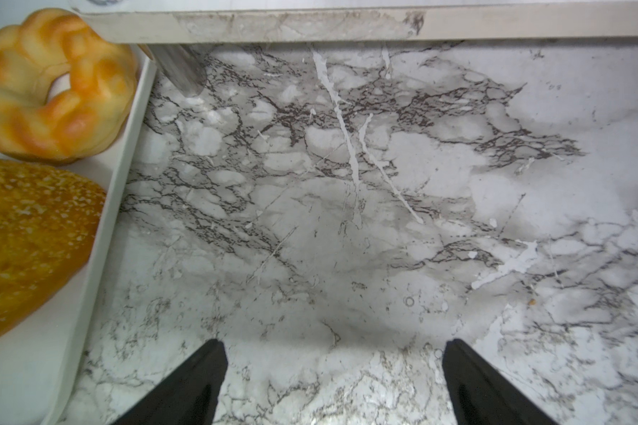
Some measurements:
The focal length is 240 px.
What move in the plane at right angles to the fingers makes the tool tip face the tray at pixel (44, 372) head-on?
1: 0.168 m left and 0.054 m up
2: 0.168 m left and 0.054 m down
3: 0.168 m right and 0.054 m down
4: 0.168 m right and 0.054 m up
2
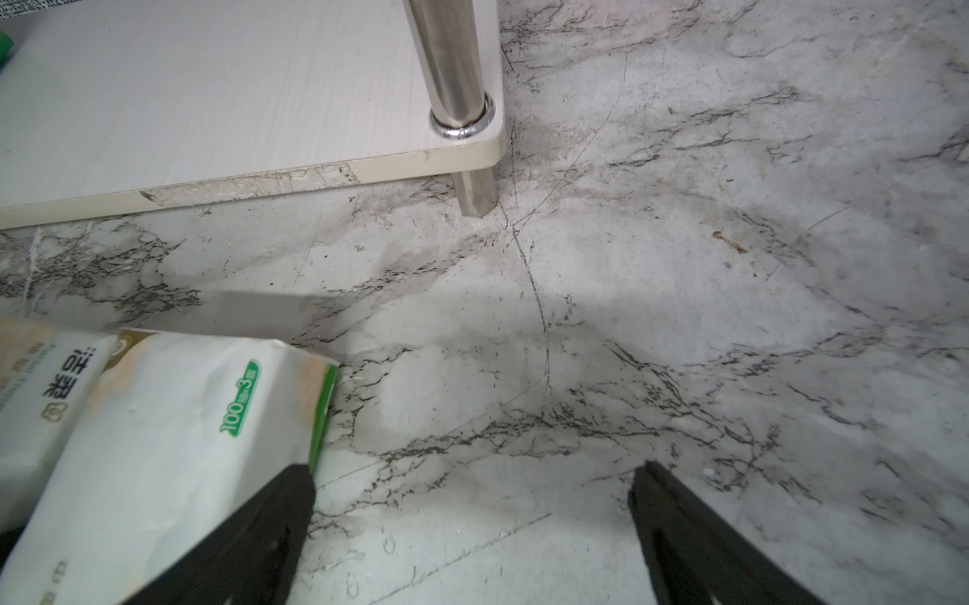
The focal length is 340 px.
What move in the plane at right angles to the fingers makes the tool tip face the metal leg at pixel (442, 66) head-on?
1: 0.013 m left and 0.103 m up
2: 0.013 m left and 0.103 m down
1
